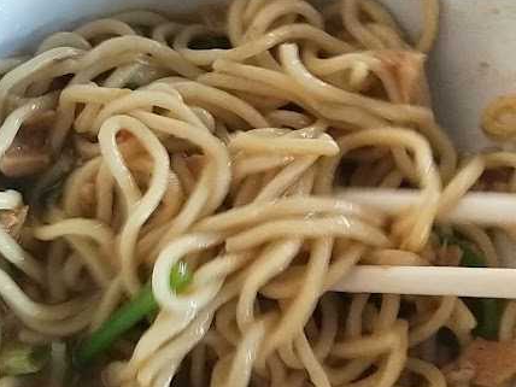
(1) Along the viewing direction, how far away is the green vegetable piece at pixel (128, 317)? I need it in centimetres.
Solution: Close to 30.7 centimetres.
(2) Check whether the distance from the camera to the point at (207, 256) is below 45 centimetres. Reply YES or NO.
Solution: YES.
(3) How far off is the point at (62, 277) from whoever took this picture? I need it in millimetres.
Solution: Around 321 millimetres.
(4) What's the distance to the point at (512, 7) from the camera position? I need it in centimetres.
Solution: It's roughly 30.8 centimetres from the lens.
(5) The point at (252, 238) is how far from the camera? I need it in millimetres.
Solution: Somewhere near 305 millimetres.
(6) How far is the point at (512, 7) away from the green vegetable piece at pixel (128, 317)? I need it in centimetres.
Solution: Somewhere around 10.0 centimetres.
